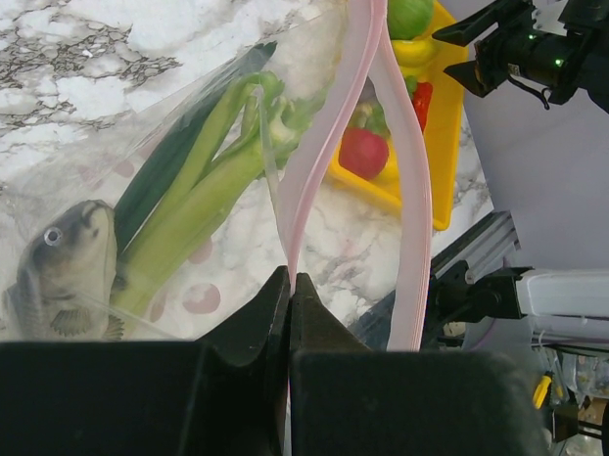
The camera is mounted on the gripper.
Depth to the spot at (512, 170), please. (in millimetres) 783 mm
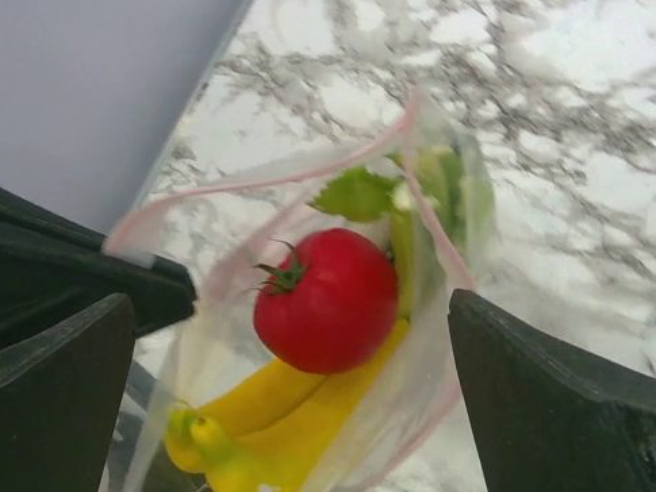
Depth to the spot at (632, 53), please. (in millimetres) 430 mm
